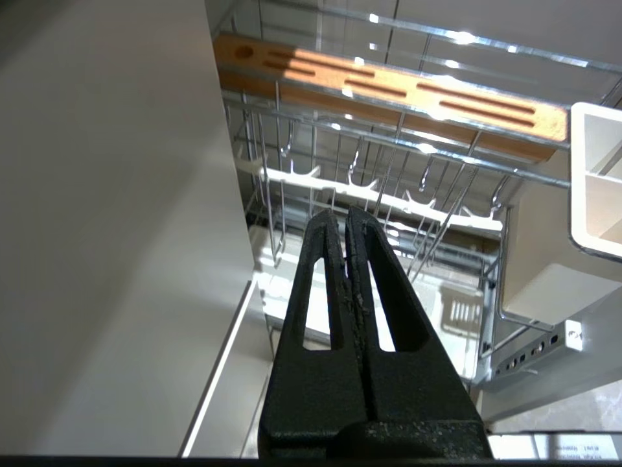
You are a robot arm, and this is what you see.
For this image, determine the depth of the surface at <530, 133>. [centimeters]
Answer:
38.9 cm
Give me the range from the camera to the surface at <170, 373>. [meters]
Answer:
0.282 m
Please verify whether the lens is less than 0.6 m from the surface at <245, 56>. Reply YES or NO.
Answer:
YES
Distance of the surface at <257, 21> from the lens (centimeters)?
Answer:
51.5 cm
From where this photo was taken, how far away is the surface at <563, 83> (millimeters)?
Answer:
577 mm
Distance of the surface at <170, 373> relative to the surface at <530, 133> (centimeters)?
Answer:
36.7 cm
